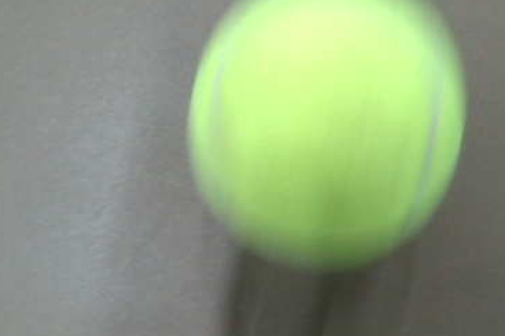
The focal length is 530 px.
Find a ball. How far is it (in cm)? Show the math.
Position in the image: (324, 114)
Edge pixels: (194, 83), (460, 149)
Size in pixels = √((460 − 194)² + (149 − 83)²) = 274 px
Real size ≈ 7.8 cm
Depth = focal length × real size ÷ size in pixels = 530 × 7.8 ÷ 274 = 15.1 cm
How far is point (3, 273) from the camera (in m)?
0.147
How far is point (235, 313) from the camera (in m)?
0.153
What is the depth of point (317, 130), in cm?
14.1
